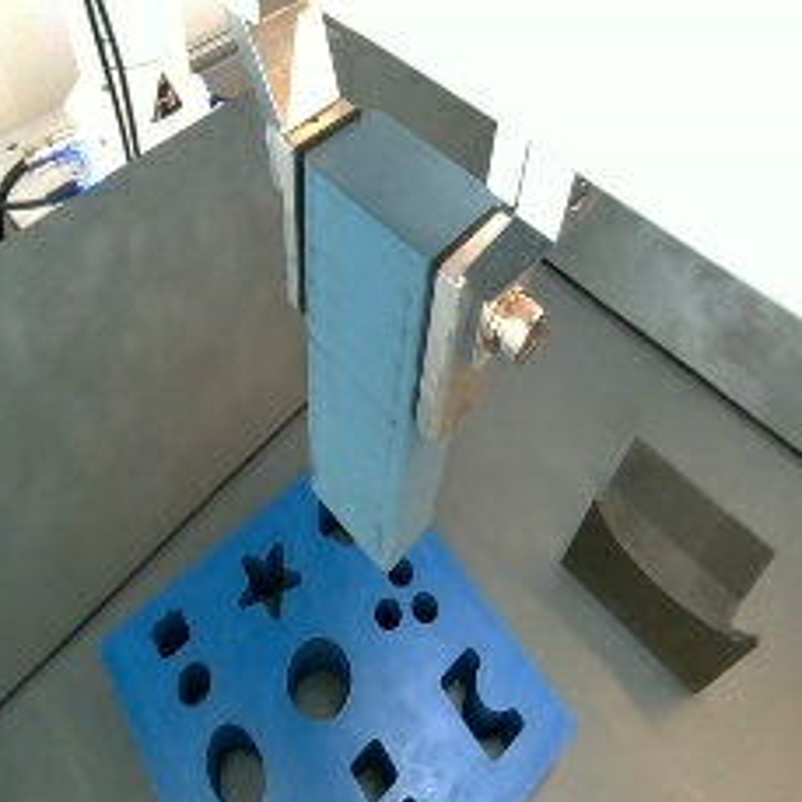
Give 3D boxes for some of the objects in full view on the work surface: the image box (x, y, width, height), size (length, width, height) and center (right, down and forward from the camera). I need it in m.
- dark gray curved block: [564, 441, 210, 249]; [0.118, 0.111, 0.064]; [0.212, 0.098, 0.446] m

